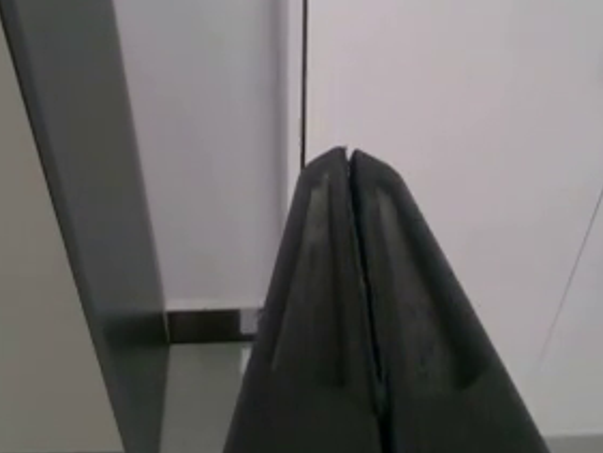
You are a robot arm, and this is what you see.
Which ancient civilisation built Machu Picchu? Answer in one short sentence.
Machu Picchu was built by the Inca.
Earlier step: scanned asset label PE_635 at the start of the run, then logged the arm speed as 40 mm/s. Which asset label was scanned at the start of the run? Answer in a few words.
Asset label PE_635.
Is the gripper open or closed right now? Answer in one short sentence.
The gripper is closed, with its two fingers pressed together.
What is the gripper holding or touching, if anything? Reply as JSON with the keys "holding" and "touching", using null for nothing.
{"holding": null, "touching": null}
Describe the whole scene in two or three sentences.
Two dark, tapered gripper fingers point up from the bottom of the view. Behind them are plain, pale upright panels with a thin dark vertical gap between them. On the left there is a grey upright surface, and a short dark strip runs along the bottom of the pale panel next to it.
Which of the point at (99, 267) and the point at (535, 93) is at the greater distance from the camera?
The point at (99, 267)
